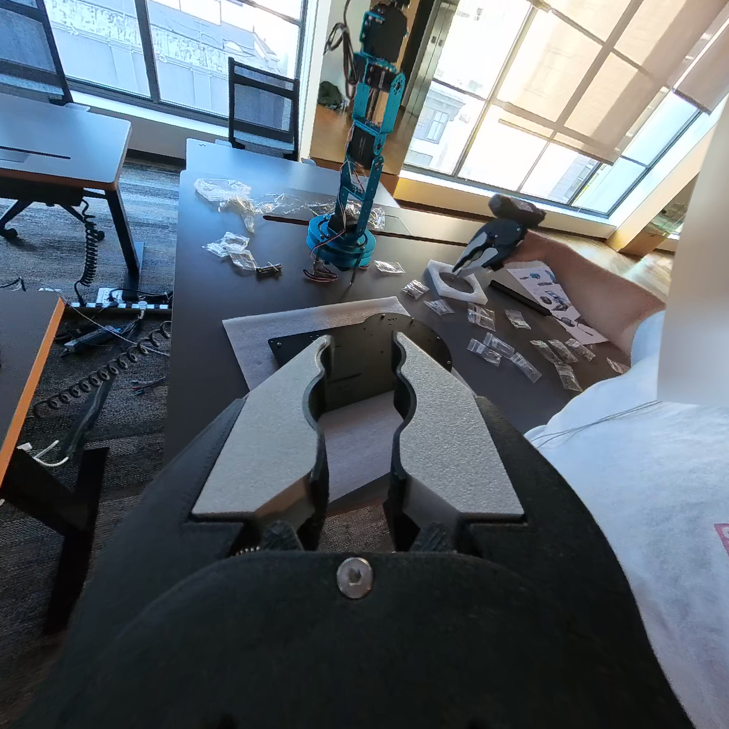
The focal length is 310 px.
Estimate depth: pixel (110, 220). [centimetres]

209 centimetres

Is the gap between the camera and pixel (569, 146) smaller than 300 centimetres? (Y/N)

N

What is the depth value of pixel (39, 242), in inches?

71 inches

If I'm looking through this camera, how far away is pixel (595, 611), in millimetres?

49 millimetres

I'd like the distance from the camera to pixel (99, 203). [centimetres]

217 centimetres

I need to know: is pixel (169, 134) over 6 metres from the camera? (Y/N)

N

